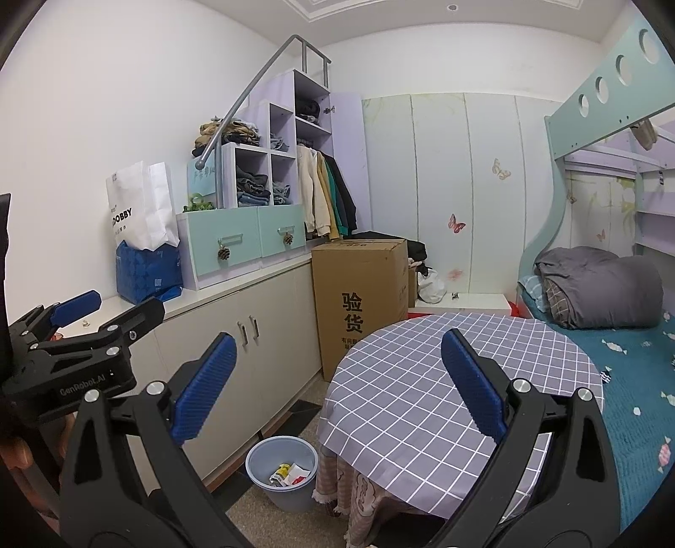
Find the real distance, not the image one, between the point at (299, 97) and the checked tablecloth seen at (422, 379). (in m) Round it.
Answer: Estimated: 1.9 meters.
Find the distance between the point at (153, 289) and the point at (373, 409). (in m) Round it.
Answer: About 0.8 meters, straight-line.
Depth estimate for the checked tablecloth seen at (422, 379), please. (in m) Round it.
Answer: Close to 0.4 meters.
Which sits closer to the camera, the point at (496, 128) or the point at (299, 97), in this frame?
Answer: The point at (496, 128) is closer.
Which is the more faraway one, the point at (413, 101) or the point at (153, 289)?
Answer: Farther: the point at (413, 101)
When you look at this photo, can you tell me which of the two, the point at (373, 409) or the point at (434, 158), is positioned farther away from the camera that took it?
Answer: The point at (434, 158) is further.
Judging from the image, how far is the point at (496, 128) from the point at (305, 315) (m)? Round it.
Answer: That's roughly 1.7 meters.
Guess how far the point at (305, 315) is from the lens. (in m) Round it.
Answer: Roughly 1.3 meters from the viewpoint.
